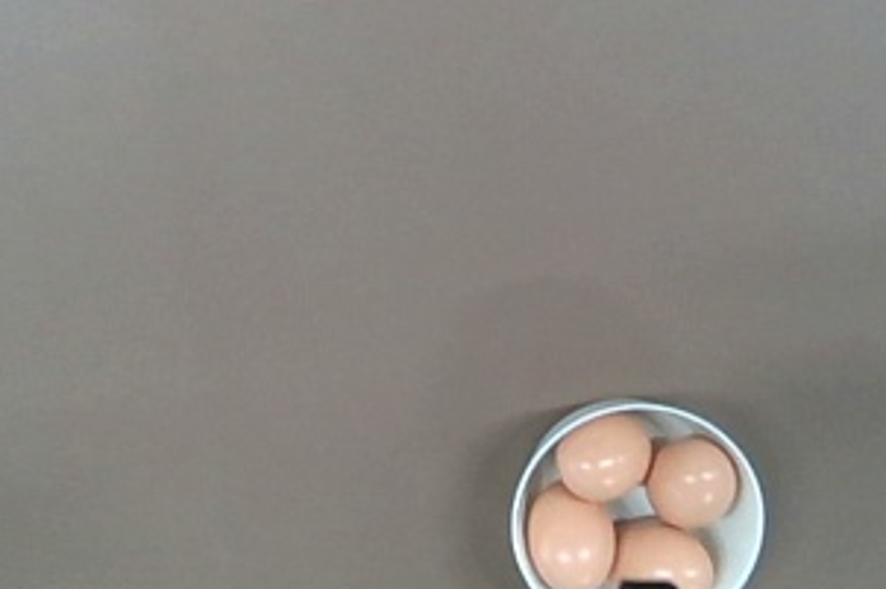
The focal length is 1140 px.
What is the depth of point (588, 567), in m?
0.53
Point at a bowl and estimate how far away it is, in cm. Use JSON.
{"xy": [734, 537], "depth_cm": 54.1}
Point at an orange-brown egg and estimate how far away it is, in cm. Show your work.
Position in the image: (690, 479)
Edges: (649, 482), (737, 482)
Apparent span = 737 - 649 = 88 px
Actual span ~ 4.0 cm
Distance from the camera = focal length * actual span / apparent span = 1140 * 4.0 / 88 = 51.8 cm
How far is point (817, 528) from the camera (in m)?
0.58
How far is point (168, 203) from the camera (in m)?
0.57
